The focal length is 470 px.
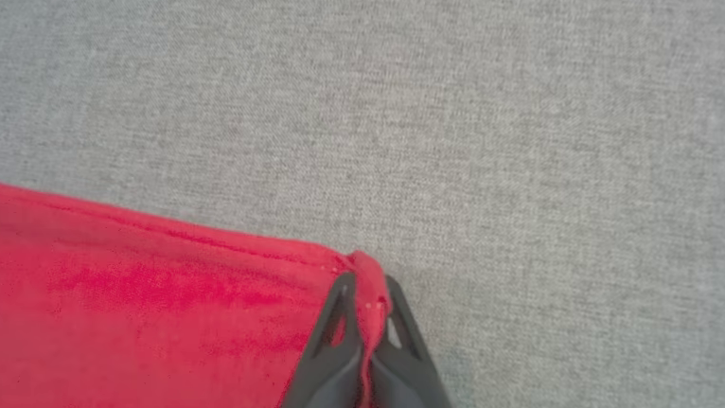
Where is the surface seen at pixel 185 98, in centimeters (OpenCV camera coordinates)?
(-6.4, -3.7, 16.8)

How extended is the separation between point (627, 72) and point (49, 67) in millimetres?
209

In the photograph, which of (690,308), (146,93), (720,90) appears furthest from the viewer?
(146,93)

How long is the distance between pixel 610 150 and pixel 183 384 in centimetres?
14.5

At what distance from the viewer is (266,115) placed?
0.529 ft

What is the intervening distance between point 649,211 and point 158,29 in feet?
0.593

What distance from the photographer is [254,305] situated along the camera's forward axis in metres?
0.134

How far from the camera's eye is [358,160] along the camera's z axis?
5.99 inches

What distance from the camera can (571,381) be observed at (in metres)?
0.125

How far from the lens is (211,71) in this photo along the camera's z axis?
17.0cm

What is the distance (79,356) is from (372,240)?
96mm

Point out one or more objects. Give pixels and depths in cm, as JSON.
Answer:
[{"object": "garment", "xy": [26, 350], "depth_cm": 13.6}]

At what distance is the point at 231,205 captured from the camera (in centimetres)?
15.2

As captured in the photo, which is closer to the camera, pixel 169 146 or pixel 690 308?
pixel 690 308

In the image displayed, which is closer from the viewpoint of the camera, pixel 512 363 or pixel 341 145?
pixel 512 363

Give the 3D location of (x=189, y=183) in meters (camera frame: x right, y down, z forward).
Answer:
(-0.058, -0.007, 0.157)

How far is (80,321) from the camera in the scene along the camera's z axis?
137 millimetres

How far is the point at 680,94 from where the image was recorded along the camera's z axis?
5.85 inches
